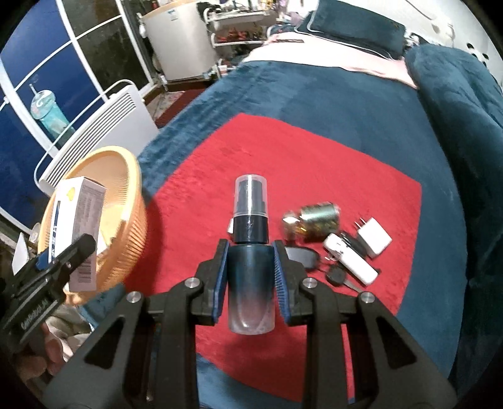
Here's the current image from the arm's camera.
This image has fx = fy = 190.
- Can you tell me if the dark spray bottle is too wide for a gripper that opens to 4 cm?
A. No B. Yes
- A
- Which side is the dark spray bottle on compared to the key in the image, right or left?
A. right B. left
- B
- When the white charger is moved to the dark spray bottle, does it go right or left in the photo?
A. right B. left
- B
